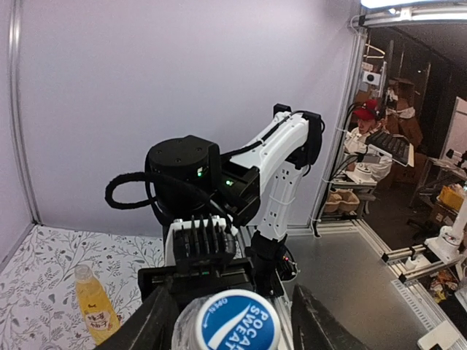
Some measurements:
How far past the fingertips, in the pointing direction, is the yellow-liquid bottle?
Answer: 133 millimeters
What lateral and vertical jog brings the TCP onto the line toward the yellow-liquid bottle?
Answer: left by 225 millimeters; down by 280 millimeters
